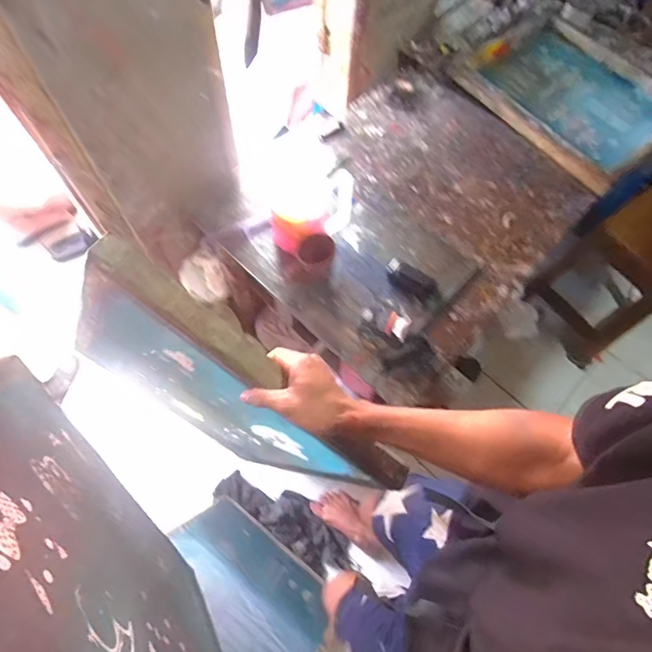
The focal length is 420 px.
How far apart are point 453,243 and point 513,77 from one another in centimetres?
64.5

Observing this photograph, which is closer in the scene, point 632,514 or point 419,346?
point 632,514

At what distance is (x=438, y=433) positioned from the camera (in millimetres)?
436

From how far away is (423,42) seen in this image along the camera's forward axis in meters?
1.267

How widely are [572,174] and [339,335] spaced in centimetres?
79.4

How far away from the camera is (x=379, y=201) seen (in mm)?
1022

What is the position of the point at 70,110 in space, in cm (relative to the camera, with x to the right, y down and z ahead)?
(-40.9, -34.4, 67.4)

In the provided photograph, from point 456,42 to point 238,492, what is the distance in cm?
154.4

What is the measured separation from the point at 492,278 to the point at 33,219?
159.1 cm

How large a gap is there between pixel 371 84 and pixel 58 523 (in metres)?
1.260

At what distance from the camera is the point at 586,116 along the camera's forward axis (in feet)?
4.124

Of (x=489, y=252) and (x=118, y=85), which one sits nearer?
(x=118, y=85)

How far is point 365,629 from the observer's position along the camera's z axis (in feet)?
2.122

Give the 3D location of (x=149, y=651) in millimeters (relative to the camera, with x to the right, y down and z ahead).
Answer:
(-147, 271, 351)

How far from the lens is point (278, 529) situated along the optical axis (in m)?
1.262

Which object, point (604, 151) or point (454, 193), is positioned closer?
point (454, 193)

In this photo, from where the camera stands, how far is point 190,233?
3.592 feet

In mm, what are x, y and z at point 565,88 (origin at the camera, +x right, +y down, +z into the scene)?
(719, -713, 1264)

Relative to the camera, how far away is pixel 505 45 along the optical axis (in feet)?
4.268

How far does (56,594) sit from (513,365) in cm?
157.8

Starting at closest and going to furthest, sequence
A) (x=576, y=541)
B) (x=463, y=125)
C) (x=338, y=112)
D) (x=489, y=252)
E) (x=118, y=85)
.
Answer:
(x=576, y=541)
(x=118, y=85)
(x=489, y=252)
(x=463, y=125)
(x=338, y=112)

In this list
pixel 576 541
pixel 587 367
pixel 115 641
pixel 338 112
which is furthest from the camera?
pixel 587 367

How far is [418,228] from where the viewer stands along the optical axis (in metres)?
0.994
